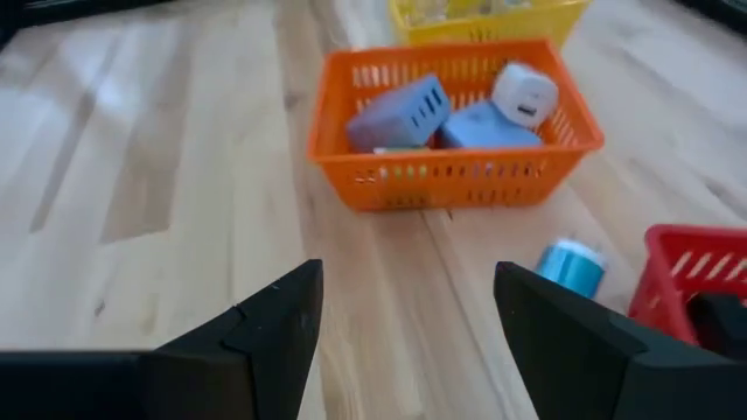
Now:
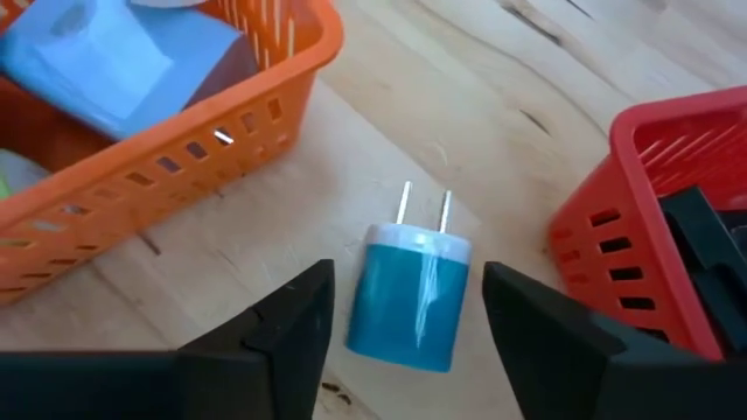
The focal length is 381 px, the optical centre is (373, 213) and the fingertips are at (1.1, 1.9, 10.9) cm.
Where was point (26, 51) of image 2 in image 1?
[453, 122]
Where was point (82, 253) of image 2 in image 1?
[419, 202]
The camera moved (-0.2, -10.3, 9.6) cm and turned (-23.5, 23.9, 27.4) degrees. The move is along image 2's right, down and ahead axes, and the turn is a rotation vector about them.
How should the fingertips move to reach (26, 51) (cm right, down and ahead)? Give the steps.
Same point in image 1: (453, 122)
Lens distortion: small
With the camera's turn undone = (453, 122) rotated by (23.5, -23.9, -27.4) degrees = (185, -68)
Parallax in x = 185 - 26 = 159 px
Pixels from centre = 185 - 373 = -188 px
Depth = (focal length * move right - pixels from centre * move ahead) / parallax = (381 * (-0.2) - (-188) * 9.6) / 159 = (-76.2 - (-1804.8)) / 159 = 1728.6 / 159 = 10.9 cm
Right of the camera = (x - centre x) * depth / focal length = (26 - 373) * 10.9 / 381 = -9.9 cm
Down from the camera = (y - centre y) * depth / focal length = (51 - 213) * 10.9 / 381 = -4.6 cm
From the fingertips = (right, down, depth) - fingertips = (-9.9, -4.6, 10.9) - (1.1, 1.9, 10.9) = (-11.0, -6.5, 0.0) cm
If I closed now, would that point be between the fingertips? no
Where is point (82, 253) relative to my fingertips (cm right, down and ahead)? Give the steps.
Same point in image 1: (419, 202)
Lens distortion: small
With the camera's turn undone = (419, 202) rotated by (23.5, -23.9, -27.4) degrees = (202, 52)
Parallax in y = 52 - 253 = -201 px
Pixels from centre = 52 - 213 = -161 px
Depth = (focal length * move down - pixels from centre * move ahead) / parallax = (381 * (-10.3) - (-161) * 9.6) / (-201) = (-3924.3 - (-1545.6)) / (-201) = -2378.7 / (-201) = 11.8 cm
Right of the camera = (x - centre x) * depth / focal length = (82 - 373) * 11.8 / 381 = -9.0 cm
Down from the camera = (y - centre y) * depth / focal length = (253 - 213) * 11.8 / 381 = 1.2 cm
From the fingertips = (right, down, depth) - fingertips = (-9.0, 1.2, 11.8) - (1.1, 1.9, 10.9) = (-10.1, -0.7, 0.9) cm
If I closed now, would that point be between the fingertips? no
